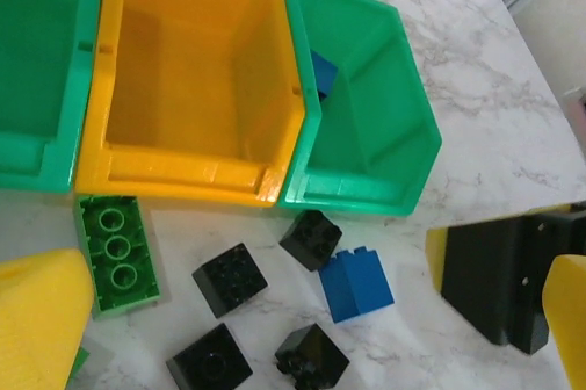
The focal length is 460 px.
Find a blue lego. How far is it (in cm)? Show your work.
Position in the image: (354, 281)
Edges: (343, 250), (364, 313)
Span in pixels = √((364 − 343)² + (313 − 250)²) = 66 px
Real span ≈ 4.2 cm
Distance = focal length × real span ÷ span in pixels = 460 × 4.2 ÷ 66 = 29.3 cm
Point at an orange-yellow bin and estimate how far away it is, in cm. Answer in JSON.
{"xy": [196, 107], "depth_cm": 33.8}
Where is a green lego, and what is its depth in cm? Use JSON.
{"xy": [111, 235], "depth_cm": 24.8}
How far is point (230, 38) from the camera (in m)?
0.383
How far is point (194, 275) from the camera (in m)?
0.276
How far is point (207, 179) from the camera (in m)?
0.273
